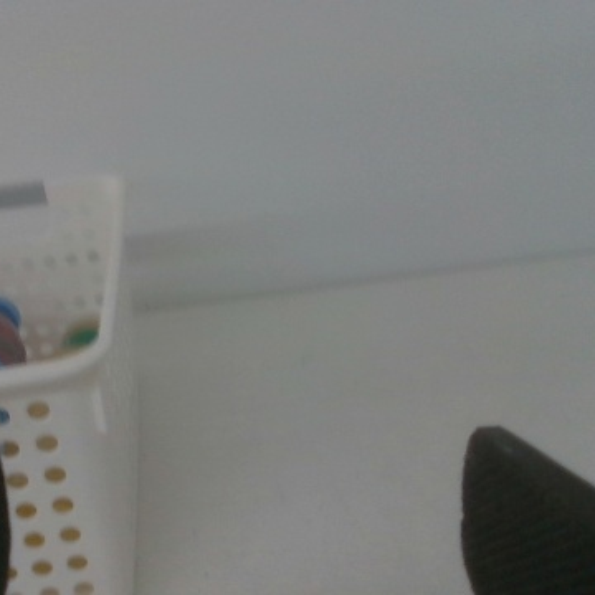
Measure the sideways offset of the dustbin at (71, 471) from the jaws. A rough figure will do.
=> 6 cm to the left.
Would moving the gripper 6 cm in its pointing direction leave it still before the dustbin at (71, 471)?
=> Yep.
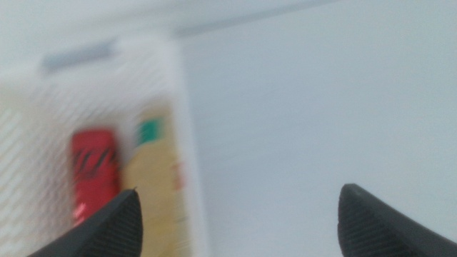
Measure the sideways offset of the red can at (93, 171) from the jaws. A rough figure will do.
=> 15 cm to the left.
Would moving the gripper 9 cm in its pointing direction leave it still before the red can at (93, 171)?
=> Yep.
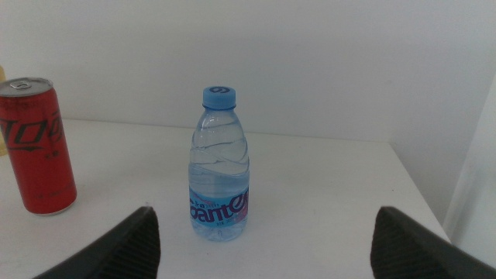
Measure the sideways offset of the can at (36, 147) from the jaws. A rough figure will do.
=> 23 cm to the left.
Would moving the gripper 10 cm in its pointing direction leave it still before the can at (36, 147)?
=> Yep.
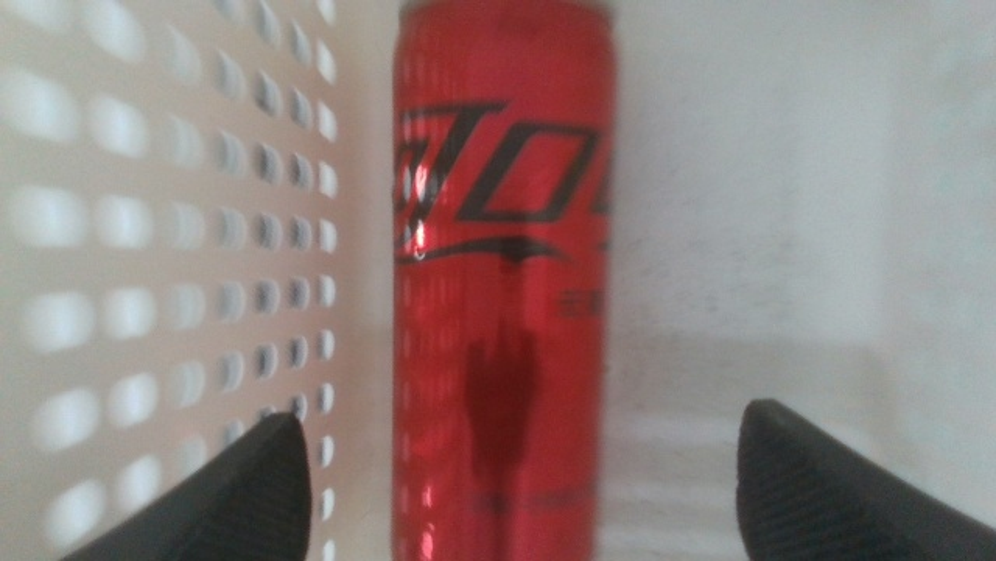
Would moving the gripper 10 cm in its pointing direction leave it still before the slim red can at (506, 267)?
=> Nope.
